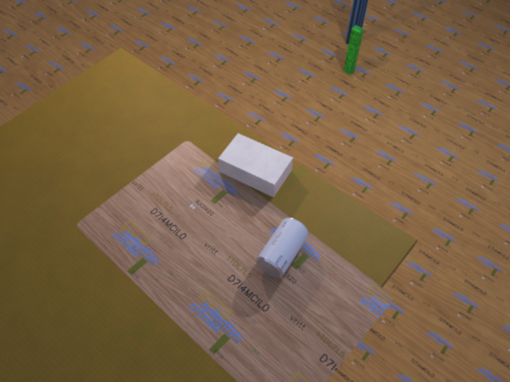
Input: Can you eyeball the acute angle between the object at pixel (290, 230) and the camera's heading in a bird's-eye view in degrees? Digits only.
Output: 31
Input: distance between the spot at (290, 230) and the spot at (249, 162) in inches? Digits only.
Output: 8.4
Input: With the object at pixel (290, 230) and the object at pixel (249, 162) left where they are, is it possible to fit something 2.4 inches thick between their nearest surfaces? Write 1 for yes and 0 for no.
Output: 1
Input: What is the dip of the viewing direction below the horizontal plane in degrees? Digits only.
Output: 55
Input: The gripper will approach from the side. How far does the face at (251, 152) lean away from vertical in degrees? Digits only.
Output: 90
